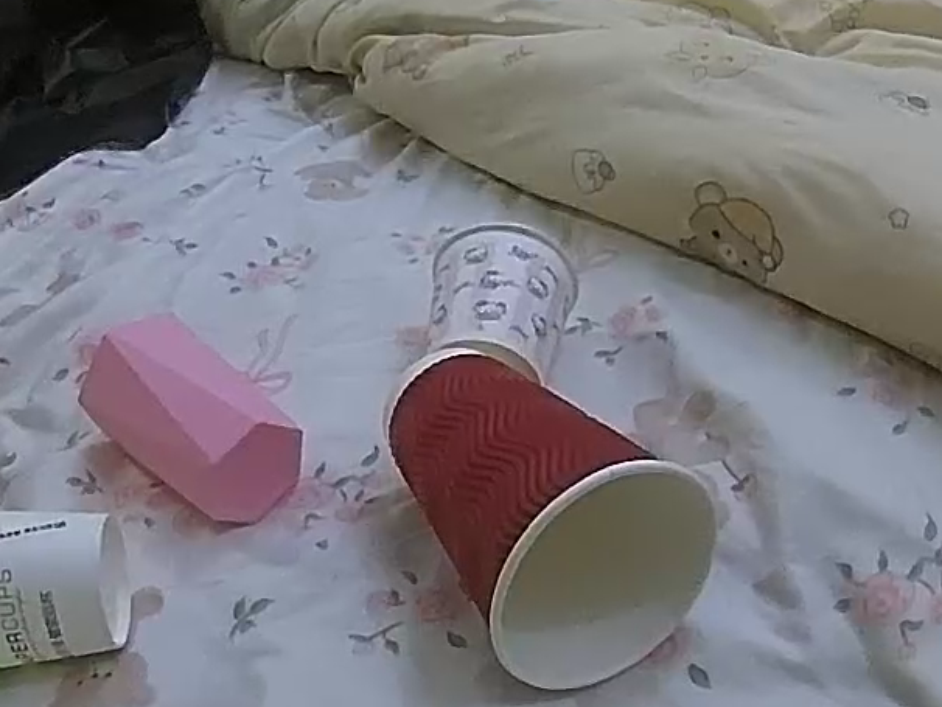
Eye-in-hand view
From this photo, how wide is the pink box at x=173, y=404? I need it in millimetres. 58 millimetres
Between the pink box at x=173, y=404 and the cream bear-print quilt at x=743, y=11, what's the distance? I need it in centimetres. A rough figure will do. 51 centimetres
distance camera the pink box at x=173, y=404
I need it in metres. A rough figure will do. 0.40 metres
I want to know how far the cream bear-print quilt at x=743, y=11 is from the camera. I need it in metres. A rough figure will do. 0.58 metres
